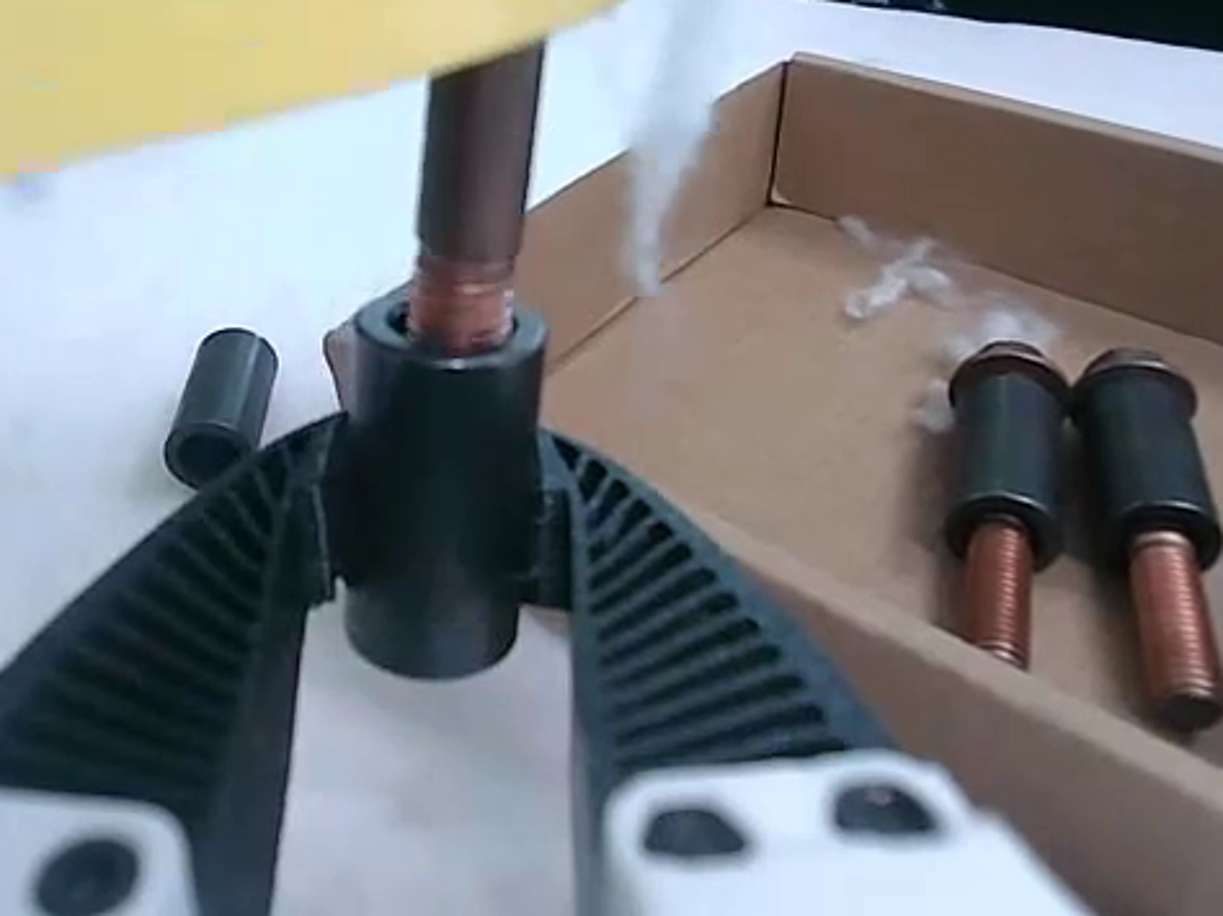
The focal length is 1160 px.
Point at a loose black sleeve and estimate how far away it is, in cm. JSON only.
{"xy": [220, 408], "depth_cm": 23.0}
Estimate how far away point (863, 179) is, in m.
0.290
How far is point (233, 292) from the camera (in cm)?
30.1
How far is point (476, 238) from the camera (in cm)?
10.6
